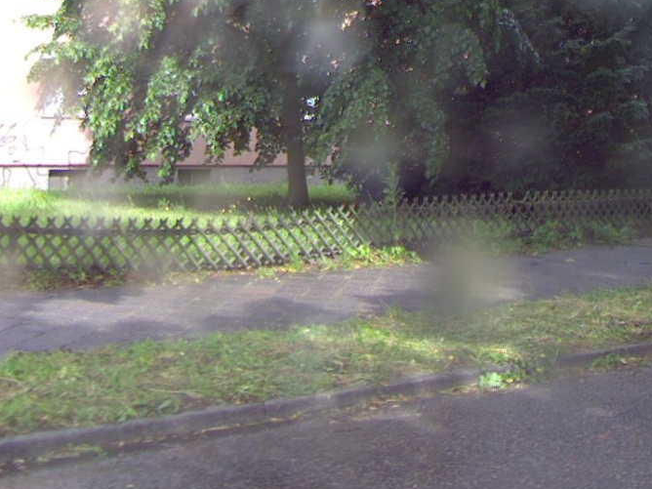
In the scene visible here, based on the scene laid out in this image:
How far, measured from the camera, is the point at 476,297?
8951 millimetres

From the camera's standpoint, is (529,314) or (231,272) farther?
(231,272)

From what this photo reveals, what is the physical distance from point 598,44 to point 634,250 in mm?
5111

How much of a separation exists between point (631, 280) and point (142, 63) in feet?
27.6

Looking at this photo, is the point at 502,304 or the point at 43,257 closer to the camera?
the point at 502,304

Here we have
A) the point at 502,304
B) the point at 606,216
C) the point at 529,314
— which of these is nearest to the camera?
the point at 529,314

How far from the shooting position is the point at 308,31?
591 inches

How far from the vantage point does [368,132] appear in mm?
16746

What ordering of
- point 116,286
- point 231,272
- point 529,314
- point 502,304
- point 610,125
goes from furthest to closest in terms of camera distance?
point 610,125 > point 231,272 > point 116,286 > point 502,304 > point 529,314

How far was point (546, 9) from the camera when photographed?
17977mm

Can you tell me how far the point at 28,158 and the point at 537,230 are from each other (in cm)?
1318

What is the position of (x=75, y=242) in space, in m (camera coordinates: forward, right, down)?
(9.57, -2.54, -0.01)

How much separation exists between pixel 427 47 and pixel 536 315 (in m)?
8.28

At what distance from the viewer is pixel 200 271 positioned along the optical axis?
10014 mm

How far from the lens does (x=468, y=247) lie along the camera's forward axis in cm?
1239

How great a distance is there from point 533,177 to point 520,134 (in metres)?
0.77

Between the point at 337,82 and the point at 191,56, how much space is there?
7.66 ft

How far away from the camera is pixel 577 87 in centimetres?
1653

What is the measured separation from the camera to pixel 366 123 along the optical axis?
13834 mm

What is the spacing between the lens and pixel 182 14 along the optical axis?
16.6 m

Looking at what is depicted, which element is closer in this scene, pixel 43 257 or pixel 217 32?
pixel 43 257

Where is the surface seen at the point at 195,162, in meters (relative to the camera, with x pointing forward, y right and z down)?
(24.92, -3.45, -2.07)

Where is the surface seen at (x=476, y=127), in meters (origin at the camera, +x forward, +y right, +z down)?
(16.94, 2.58, -1.98)
